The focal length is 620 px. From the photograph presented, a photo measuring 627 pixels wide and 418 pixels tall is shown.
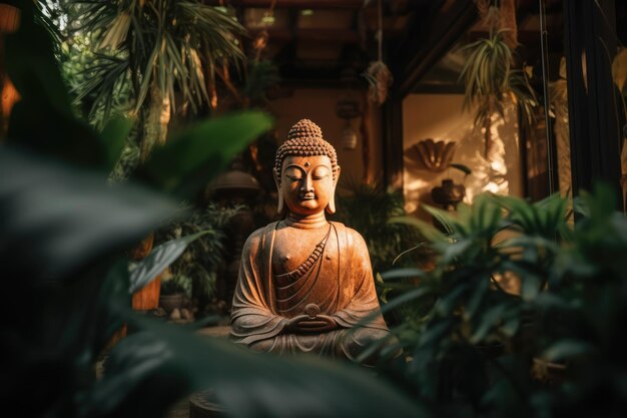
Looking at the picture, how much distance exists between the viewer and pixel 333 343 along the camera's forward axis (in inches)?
85.5

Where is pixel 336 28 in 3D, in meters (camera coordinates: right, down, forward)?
(0.20, -1.61, 5.56)

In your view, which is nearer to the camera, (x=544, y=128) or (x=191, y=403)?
(x=191, y=403)

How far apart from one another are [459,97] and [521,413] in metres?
5.48

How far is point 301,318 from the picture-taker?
2221 mm

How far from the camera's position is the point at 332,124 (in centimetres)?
638

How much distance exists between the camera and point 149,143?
420 cm

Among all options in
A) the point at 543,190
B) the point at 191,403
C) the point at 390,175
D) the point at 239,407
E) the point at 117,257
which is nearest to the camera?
the point at 239,407

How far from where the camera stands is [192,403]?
213 cm

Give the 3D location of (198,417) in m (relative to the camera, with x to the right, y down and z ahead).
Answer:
(-0.38, 0.69, 2.08)

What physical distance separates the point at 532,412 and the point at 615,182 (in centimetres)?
176

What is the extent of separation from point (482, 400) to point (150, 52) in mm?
3593

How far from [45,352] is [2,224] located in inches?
7.7

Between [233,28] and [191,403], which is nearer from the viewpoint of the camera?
[191,403]

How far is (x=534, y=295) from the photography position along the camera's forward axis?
84 cm

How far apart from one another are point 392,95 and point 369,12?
1.21 meters

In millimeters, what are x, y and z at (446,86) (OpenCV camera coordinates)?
(1287, -1185, 6047)

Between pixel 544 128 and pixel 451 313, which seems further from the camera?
pixel 544 128

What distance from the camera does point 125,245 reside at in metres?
0.67

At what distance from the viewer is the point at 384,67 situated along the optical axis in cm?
458

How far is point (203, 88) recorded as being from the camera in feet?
13.1

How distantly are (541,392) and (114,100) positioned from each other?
536cm

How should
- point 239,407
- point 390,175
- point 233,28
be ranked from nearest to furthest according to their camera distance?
point 239,407
point 233,28
point 390,175
